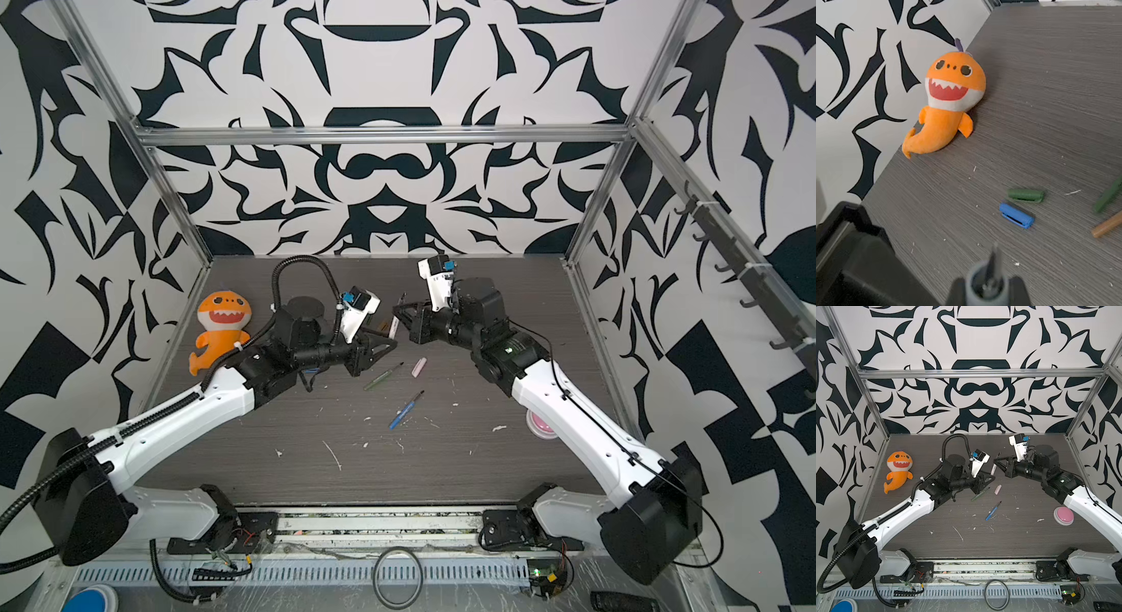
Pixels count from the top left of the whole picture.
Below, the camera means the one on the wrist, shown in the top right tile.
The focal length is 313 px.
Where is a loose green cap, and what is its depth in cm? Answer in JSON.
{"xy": [1025, 194], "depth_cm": 45.9}
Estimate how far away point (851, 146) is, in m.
0.730
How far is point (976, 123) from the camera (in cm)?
62.2
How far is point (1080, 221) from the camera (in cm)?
40.3
